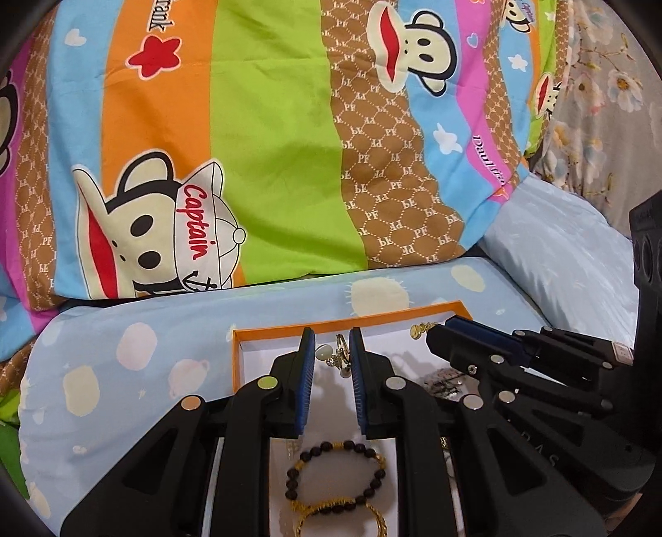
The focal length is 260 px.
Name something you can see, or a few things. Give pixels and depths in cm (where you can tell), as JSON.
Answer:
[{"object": "small earring", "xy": [339, 355]}, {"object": "orange box", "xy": [248, 335], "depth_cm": 18.2}, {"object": "dark bead bracelet", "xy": [335, 466]}, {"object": "blue pillow", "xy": [558, 256]}, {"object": "gold bangle", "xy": [343, 516]}]

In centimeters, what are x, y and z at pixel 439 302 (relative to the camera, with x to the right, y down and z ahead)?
(11.9, 3.8, 26.0)

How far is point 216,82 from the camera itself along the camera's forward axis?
21.1cm

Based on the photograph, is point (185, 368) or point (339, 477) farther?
point (185, 368)

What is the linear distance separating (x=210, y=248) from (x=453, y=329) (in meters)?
0.237

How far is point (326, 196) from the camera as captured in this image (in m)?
0.292

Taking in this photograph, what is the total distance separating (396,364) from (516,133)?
0.650m

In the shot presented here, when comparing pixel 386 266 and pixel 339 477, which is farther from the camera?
pixel 386 266

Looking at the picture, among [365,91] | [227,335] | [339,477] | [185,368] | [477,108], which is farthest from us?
[477,108]

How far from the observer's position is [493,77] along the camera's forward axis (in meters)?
0.396

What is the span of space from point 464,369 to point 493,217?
330mm

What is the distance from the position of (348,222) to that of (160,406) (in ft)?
0.883

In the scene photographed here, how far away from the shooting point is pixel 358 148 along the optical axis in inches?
11.23

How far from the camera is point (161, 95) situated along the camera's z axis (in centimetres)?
18.2

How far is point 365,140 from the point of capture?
289 mm

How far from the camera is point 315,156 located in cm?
26.8

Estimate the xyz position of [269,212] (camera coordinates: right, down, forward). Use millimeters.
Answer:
(-66, -61, 267)

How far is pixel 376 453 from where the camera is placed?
14.2cm
